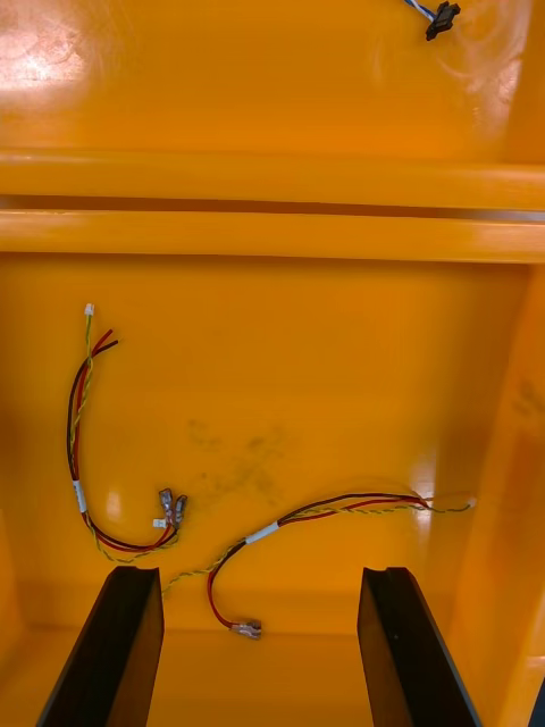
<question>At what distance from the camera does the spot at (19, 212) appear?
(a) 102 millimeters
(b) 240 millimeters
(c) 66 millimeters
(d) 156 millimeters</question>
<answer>d</answer>
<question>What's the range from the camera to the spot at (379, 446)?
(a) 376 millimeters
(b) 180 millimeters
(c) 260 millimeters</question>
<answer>c</answer>
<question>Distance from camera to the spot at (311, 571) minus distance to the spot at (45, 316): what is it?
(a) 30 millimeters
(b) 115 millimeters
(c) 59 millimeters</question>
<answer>c</answer>
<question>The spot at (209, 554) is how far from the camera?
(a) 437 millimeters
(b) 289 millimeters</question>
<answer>b</answer>
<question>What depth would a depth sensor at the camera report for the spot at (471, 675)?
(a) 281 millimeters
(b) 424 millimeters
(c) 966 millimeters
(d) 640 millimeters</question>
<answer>a</answer>
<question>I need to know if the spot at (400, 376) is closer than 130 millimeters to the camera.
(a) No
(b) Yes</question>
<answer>a</answer>
